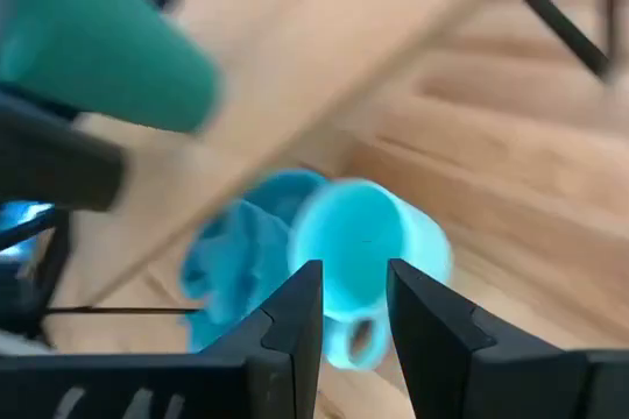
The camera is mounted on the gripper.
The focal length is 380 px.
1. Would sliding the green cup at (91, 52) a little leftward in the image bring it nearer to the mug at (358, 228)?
no
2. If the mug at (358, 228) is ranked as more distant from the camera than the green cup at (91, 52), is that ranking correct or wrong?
correct
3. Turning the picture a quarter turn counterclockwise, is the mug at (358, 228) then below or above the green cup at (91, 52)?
above
